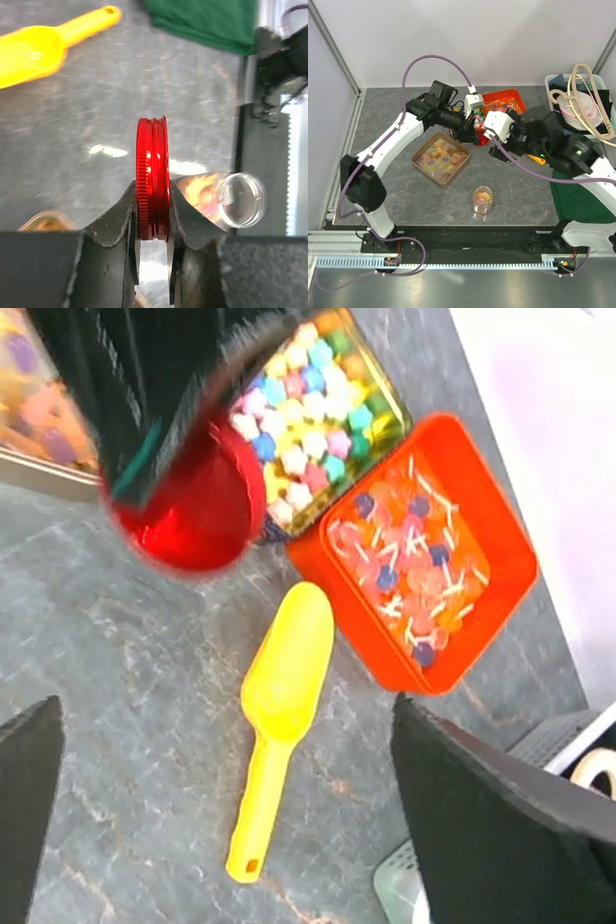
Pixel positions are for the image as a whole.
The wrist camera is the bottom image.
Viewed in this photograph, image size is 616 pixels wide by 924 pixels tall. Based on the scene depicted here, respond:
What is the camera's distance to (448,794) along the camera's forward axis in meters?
0.114

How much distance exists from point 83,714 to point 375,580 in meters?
0.272

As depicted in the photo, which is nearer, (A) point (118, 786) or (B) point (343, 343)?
(A) point (118, 786)

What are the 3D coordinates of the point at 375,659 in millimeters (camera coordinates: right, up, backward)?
(56, -38, -542)

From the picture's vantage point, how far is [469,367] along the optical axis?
0.652 metres

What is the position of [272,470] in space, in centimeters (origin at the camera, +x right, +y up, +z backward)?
(-3.0, 11.8, -50.8)

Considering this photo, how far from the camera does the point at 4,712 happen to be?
1.285ft

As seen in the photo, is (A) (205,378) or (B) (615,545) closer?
(A) (205,378)

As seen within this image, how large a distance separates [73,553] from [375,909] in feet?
1.311

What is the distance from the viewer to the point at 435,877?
4.76 inches

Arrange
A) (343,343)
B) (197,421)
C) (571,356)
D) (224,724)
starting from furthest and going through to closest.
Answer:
(571,356), (343,343), (224,724), (197,421)

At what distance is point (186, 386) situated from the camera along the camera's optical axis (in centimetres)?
16.9

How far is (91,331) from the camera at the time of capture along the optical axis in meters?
0.172

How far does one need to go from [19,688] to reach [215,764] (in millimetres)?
159

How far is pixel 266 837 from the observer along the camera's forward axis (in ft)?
1.519

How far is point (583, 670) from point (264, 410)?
467 millimetres

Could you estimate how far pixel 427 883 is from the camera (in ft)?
0.411
